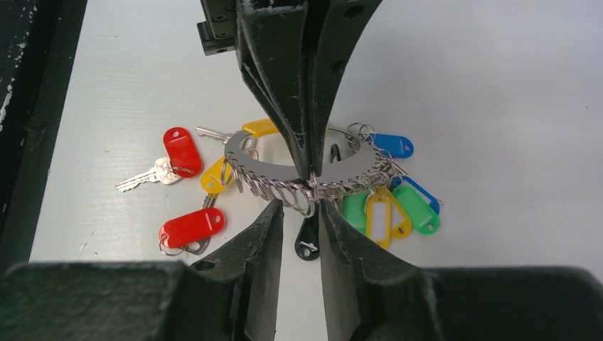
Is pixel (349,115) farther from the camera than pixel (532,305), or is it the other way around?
pixel (349,115)
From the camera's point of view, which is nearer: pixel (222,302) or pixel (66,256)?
pixel (222,302)
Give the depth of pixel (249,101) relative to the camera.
28.3cm
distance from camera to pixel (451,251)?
26.0cm
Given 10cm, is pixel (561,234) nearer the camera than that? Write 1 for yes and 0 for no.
0
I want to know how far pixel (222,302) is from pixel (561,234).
34.4cm
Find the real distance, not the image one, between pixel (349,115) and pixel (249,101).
9.5cm
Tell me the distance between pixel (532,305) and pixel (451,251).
25.7cm
